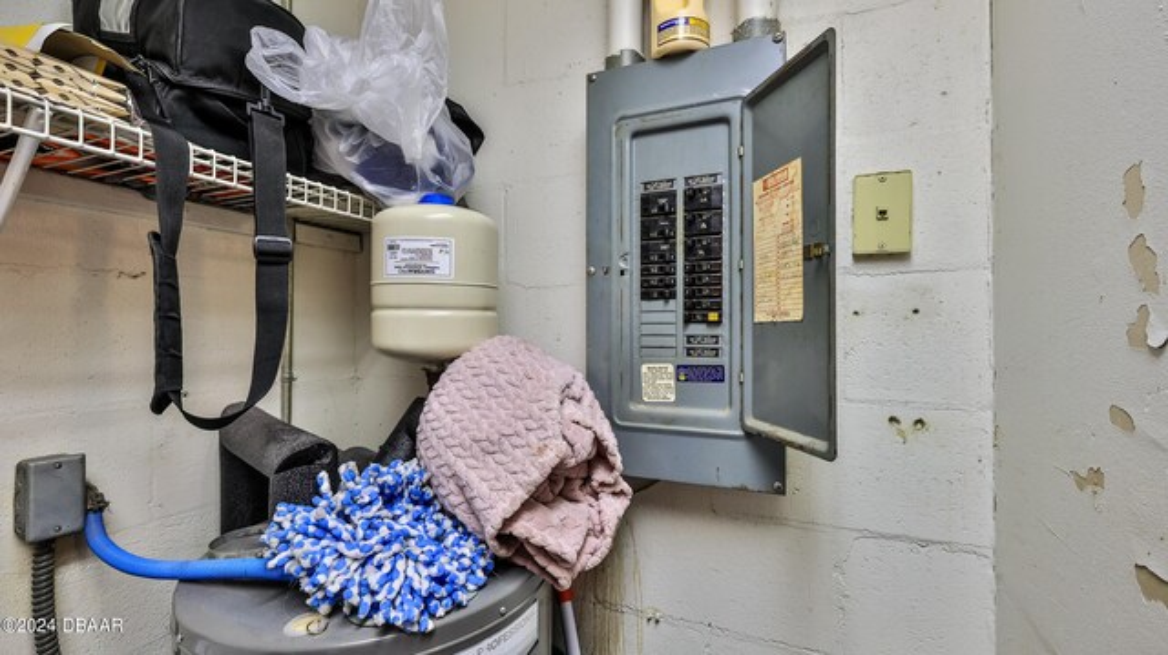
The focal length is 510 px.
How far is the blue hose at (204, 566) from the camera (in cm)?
65.2
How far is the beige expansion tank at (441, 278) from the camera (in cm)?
89.7
